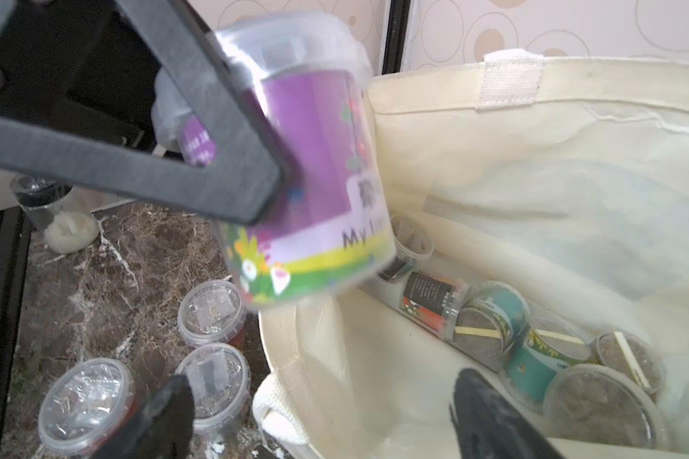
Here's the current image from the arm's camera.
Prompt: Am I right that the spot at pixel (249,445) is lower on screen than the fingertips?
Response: Yes

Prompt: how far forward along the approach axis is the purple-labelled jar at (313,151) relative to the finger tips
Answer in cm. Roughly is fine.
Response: Around 1 cm

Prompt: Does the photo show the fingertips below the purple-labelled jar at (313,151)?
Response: Yes

